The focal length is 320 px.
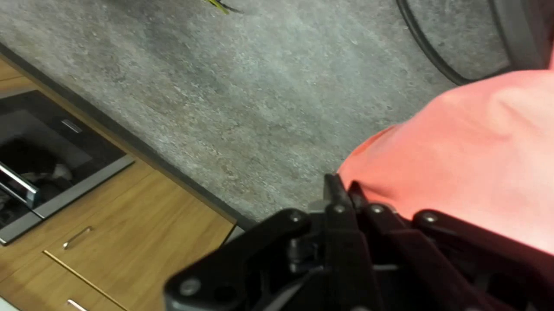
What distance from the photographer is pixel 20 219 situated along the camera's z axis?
1036 millimetres

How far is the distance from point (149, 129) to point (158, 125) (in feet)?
0.208

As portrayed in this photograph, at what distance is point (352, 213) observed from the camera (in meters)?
0.124

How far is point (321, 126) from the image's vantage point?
137.2cm

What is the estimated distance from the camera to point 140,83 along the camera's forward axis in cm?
152.5

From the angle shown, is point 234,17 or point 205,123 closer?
point 234,17

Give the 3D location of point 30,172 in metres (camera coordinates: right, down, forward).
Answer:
(-0.904, 0.060, 1.159)

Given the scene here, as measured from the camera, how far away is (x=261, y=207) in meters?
1.679

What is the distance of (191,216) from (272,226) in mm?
1446

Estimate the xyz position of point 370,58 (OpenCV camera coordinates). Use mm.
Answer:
(343, -365, 1183)

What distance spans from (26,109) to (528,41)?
1.691 m

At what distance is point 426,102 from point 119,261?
49.88 inches

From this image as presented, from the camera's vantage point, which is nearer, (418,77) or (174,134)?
(418,77)

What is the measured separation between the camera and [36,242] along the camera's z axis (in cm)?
103.1

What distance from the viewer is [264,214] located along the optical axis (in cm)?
169.4

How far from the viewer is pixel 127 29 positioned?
4.630 feet

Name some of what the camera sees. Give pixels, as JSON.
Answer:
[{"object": "sweatshirt", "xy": [468, 147]}]

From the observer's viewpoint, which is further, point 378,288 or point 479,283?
point 479,283
